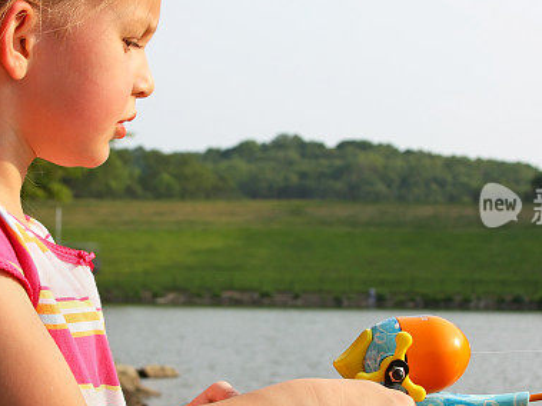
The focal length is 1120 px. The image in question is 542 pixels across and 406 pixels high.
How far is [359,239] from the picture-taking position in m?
73.5

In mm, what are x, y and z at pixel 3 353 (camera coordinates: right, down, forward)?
(-230, 130, 953)

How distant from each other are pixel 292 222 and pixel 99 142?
77.0 metres

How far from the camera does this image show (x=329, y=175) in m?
72.2

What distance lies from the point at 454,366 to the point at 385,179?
207 feet

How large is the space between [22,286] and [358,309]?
2216 inches

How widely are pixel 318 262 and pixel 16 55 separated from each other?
6976 cm

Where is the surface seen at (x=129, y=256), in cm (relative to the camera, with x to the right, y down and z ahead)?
(-899, 341, 7055)

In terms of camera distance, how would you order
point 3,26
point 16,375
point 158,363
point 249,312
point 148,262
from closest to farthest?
point 16,375, point 3,26, point 158,363, point 249,312, point 148,262

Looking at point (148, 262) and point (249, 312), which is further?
point (148, 262)

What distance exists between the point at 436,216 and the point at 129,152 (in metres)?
23.1

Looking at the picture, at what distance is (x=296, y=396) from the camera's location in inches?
41.0

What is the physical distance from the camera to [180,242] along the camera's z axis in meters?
75.6

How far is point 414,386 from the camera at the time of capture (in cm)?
136

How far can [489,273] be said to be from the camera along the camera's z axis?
61.4m

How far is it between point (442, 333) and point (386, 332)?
8 centimetres

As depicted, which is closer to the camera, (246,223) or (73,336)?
(73,336)

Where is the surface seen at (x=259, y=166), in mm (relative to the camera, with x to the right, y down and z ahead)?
(-826, -2603, 79790)

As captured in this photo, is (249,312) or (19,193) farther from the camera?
(249,312)

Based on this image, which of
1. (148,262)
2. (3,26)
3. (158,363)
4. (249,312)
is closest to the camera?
(3,26)

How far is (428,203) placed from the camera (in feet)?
210

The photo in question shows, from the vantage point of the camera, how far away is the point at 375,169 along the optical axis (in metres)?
66.1

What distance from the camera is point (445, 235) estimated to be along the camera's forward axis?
6862cm
